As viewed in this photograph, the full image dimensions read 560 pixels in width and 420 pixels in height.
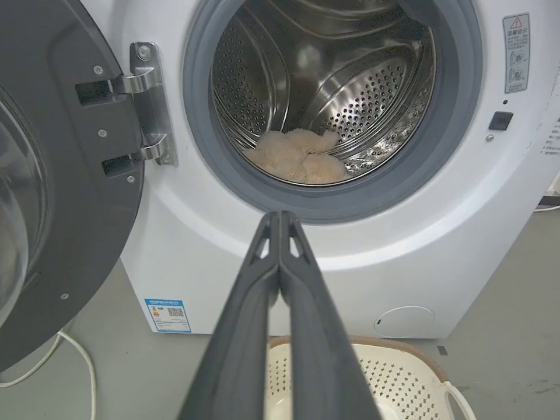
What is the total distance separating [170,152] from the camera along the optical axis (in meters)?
0.36

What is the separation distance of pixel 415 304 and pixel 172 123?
0.49 meters

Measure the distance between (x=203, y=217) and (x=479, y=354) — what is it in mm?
631

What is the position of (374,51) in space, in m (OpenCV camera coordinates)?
(0.210, -0.361, 0.626)

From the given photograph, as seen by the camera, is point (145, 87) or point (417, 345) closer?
point (145, 87)

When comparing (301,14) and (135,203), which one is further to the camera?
(301,14)

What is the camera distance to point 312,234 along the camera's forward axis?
439 millimetres

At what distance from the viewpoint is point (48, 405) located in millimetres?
499

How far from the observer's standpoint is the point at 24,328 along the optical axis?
30.5 centimetres

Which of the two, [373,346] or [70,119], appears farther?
[373,346]

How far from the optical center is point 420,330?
56.4cm

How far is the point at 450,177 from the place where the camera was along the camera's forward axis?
37.7cm

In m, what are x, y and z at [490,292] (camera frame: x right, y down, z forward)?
(0.535, 0.212, 0.709)

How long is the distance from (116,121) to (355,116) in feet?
1.85

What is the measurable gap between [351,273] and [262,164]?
0.801 feet

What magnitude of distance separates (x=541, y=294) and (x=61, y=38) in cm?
104.5

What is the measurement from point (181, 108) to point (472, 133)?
35.6 centimetres

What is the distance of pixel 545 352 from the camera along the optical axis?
1.931 ft

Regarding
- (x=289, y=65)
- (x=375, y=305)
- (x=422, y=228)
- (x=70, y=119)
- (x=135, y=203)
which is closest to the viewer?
(x=70, y=119)

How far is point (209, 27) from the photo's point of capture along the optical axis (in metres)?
0.28

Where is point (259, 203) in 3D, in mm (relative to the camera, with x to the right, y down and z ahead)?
(-32, -9, 411)

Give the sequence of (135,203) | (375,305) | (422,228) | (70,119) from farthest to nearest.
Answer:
1. (375,305)
2. (422,228)
3. (135,203)
4. (70,119)

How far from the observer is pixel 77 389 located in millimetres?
520
